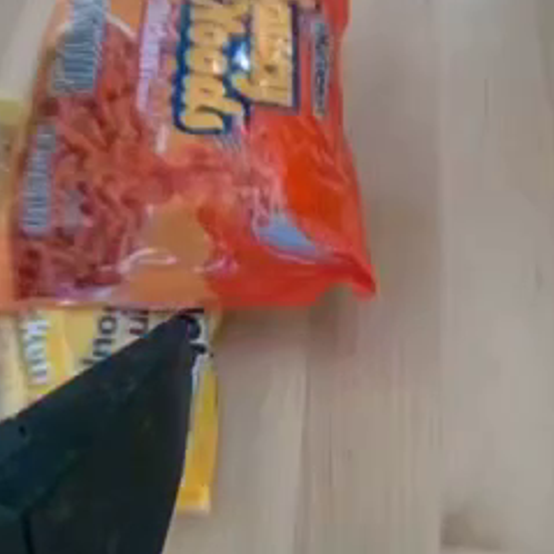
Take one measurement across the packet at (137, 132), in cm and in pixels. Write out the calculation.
Actual span ≈ 10.4 cm
Opposite edges: (27, 134), (342, 131)
Span in the image = sqrt((342 - 27)^2 + (134 - 131)^2) = 315 px
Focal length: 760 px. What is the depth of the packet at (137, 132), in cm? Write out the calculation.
Distance = focal length * actual span / span in the image = 760 * 10.4 / 315 = 25.1 cm
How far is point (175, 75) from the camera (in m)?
0.26
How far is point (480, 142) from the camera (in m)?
0.31
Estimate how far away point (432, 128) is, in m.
0.31
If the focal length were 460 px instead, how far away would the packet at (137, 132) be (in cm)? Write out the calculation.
Distance = focal length * actual span / span in the image = 460 * 10.4 / 315 = 15.2 cm
